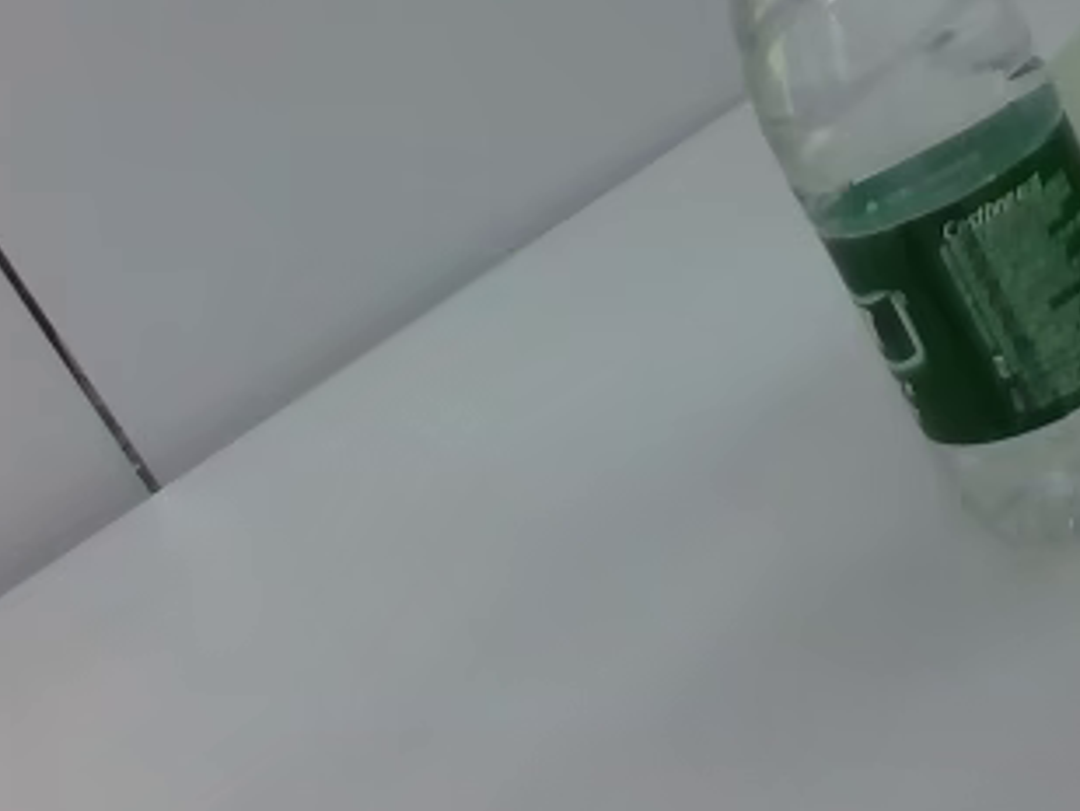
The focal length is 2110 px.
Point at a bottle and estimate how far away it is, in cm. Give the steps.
Location: (896, 78)
Edges: (802, 204), (1046, 76)
Span in pixels = √((1046 − 802)² + (204 − 76)²) = 276 px
True span ≈ 5.8 cm
Depth = focal length × true span / span in pixels = 2110 × 5.8 / 276 = 44.3 cm
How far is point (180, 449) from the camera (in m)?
0.87
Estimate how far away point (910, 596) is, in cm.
46.9
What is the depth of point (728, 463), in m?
0.59
